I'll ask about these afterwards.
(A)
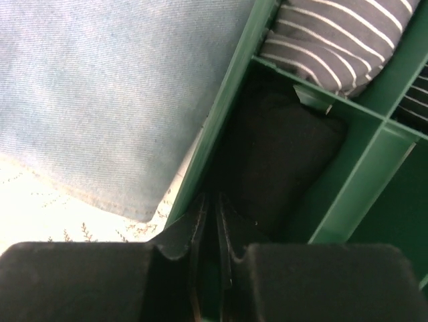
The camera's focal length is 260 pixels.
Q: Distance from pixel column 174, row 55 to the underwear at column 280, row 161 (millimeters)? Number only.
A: 80
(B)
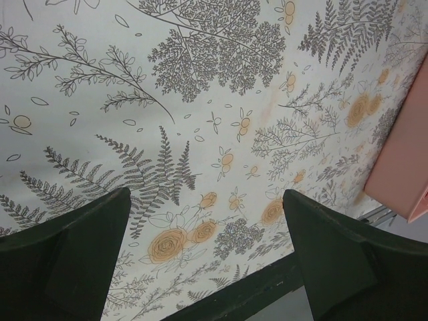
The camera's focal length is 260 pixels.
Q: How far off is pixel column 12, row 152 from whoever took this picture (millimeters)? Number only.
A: 143
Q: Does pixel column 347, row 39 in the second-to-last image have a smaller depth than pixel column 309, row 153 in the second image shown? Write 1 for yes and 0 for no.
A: 1
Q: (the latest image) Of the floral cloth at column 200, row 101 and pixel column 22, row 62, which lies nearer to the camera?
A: pixel column 22, row 62
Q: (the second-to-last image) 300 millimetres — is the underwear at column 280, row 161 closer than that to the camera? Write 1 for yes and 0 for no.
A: 1
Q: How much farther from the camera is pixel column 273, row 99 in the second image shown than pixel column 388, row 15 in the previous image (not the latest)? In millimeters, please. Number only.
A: 124
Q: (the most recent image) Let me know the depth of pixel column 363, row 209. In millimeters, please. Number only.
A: 539
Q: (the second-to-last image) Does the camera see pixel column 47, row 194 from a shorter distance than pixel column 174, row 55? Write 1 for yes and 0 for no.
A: 0
